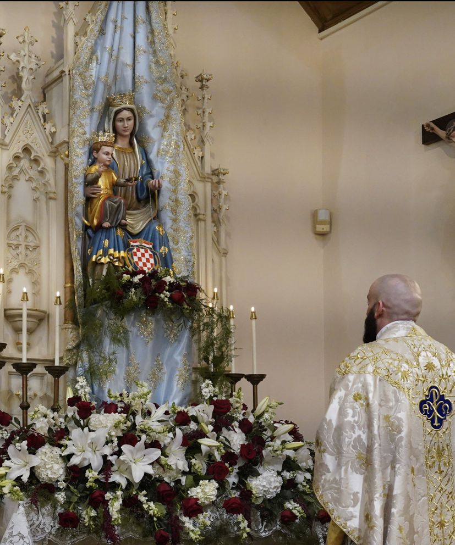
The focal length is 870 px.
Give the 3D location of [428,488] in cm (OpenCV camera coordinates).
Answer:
(82, 89, 355)

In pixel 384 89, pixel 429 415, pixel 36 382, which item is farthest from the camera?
pixel 384 89

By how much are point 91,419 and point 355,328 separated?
3512mm

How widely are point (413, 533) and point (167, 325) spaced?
2277 mm

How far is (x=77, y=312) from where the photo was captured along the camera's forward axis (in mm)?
5266

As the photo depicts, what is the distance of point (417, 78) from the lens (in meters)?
6.67

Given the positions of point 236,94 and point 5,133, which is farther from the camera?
point 236,94

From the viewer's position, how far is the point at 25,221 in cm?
544

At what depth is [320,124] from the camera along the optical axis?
7.44m

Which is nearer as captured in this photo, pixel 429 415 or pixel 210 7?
pixel 429 415

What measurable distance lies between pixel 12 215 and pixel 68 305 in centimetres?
68

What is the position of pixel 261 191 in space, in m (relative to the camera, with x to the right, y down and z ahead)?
(0.27, -0.66, 7.04)

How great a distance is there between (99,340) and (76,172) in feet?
3.61

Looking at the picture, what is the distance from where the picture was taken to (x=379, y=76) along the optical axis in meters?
6.98

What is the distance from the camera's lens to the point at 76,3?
5.87m

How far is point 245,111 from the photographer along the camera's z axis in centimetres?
709

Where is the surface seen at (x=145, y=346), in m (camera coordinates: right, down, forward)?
(-0.49, 0.45, 5.23)

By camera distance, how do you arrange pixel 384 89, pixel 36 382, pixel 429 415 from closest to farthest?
pixel 429 415
pixel 36 382
pixel 384 89

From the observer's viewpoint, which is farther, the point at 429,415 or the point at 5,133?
the point at 5,133

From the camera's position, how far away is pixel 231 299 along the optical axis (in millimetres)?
6684

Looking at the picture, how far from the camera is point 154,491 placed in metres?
3.73

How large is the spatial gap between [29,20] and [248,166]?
2.04m

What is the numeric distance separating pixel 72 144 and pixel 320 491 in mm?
2964
